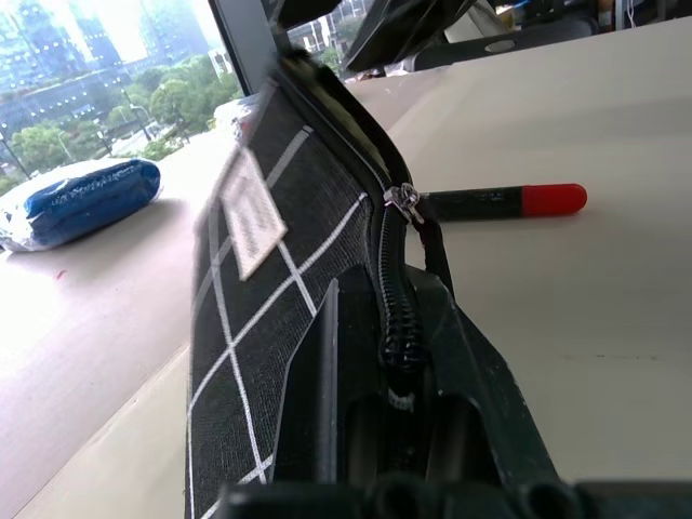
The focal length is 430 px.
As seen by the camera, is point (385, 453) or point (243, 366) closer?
point (385, 453)

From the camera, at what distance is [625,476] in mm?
125

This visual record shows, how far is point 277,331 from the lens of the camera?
12.7 cm

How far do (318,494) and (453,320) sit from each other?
3.6 cm

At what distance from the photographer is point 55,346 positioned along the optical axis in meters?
0.276

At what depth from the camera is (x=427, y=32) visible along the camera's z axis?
153 mm

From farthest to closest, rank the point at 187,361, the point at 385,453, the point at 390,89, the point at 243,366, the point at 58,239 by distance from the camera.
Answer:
the point at 390,89 > the point at 58,239 > the point at 187,361 > the point at 243,366 > the point at 385,453

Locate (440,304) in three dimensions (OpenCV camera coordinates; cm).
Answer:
(1.7, 0.8, 7.7)

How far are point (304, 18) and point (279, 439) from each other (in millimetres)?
164

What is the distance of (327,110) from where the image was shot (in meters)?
0.131

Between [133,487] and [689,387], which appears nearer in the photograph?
[689,387]

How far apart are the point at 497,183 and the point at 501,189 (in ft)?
0.131

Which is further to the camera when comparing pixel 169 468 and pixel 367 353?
pixel 169 468

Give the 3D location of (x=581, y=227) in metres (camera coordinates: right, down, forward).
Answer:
(0.125, -0.019, 0.225)

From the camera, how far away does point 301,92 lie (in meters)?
0.140

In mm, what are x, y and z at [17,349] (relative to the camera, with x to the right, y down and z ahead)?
(-221, 59, 286)

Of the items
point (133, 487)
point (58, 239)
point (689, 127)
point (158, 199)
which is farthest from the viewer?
point (158, 199)

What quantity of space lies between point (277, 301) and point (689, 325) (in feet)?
0.504

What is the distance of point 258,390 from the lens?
12.4cm

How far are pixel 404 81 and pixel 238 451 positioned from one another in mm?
610

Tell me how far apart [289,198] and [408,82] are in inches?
21.23

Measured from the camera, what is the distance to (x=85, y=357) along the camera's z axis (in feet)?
0.841

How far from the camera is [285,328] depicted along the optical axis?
4.90 inches
